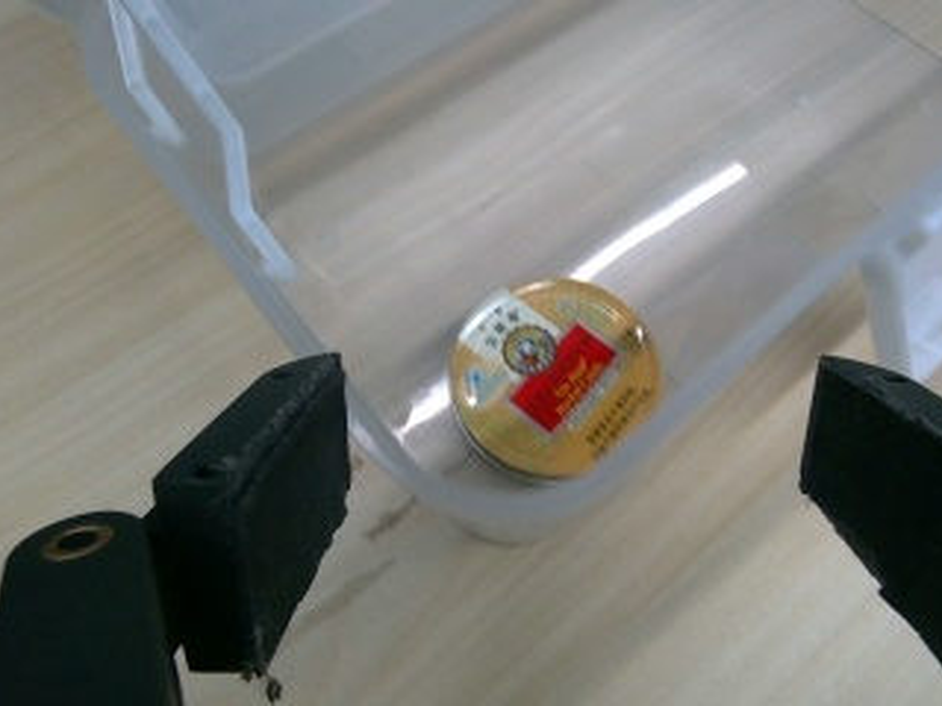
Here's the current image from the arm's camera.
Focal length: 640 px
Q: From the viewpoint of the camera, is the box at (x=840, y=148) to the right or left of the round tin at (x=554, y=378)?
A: Right
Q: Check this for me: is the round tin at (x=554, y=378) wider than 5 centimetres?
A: Yes
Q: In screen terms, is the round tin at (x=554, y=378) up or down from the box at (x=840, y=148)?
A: Down
